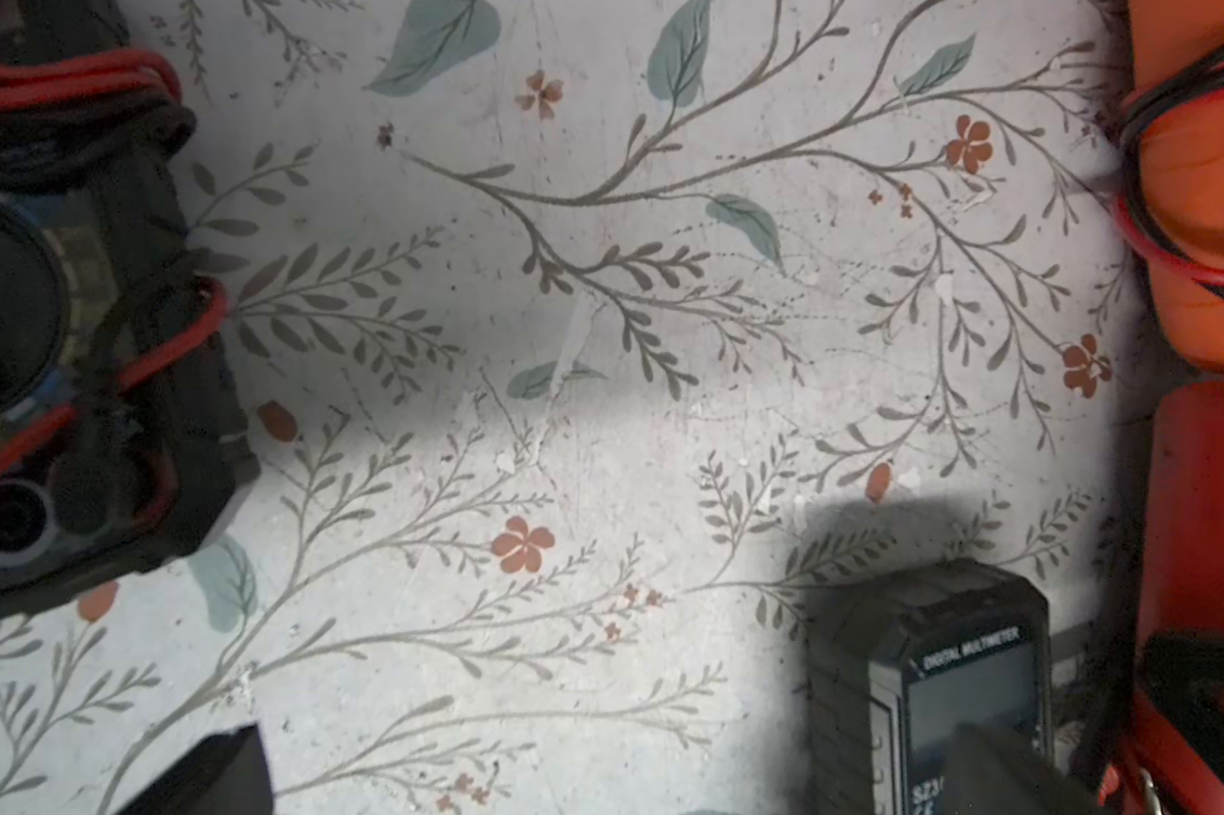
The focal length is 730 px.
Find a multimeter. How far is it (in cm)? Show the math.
Pixel: (933, 642)
Edges: (810, 728), (1050, 715)
Size in the image = sqrt((1050 - 810)**2 + (728 - 715)**2) = 240 px
True size ~ 6.0 cm
Depth = focal length * true size / size in the image = 730 * 6.0 / 240 = 18.2 cm
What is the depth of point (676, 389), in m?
0.187
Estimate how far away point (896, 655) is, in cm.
17.3
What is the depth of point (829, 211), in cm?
19.7
